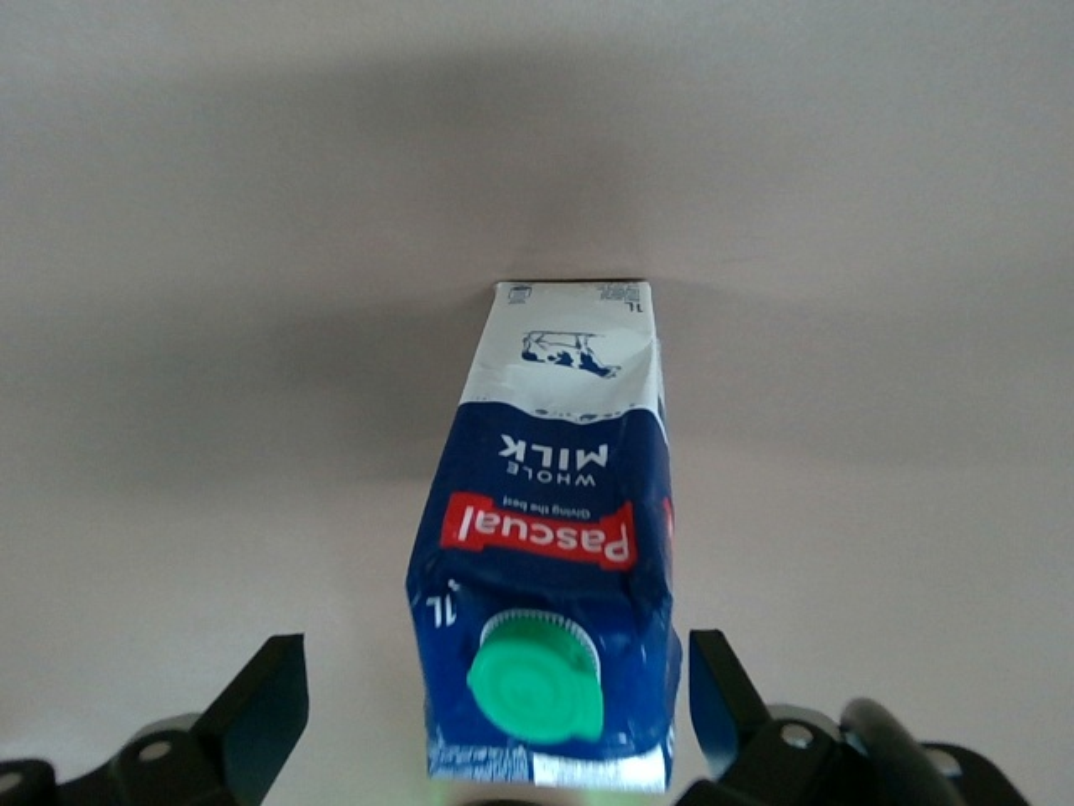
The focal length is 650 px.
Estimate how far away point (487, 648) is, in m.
0.160
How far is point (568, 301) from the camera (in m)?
0.294
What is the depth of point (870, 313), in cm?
31.6
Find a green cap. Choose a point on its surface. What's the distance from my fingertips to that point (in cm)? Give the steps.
Where the fingertips would meet: pixel (498, 642), depth ≈ 16.4 cm
Green cap: pixel (534, 672), depth ≈ 15.8 cm
Ahead = object depth − fingertip depth = 15.8 − 16.4 = -0.6 cm
Right of the fingertips ≈ 0.9 cm
Down from the fingertips ≈ 0.5 cm
Distance = √(ahead² + right² + down²) = √((-0.6)² + 0.9² + 0.5²) = 1.2 cm
